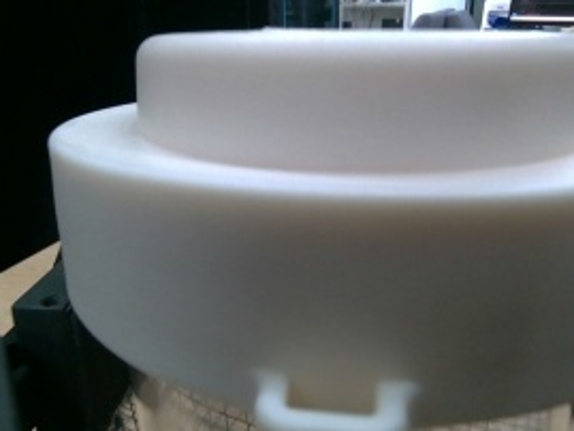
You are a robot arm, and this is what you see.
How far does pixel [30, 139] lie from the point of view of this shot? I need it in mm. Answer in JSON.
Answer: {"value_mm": 1250}
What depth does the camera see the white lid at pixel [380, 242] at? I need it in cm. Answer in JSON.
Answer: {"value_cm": 4.3}
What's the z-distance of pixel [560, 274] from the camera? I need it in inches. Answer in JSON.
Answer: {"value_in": 1.8}
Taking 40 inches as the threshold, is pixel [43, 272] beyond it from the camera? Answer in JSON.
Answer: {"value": false}
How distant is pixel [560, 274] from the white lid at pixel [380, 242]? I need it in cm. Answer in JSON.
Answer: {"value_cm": 1.9}
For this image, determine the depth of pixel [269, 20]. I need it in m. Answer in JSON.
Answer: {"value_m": 1.405}
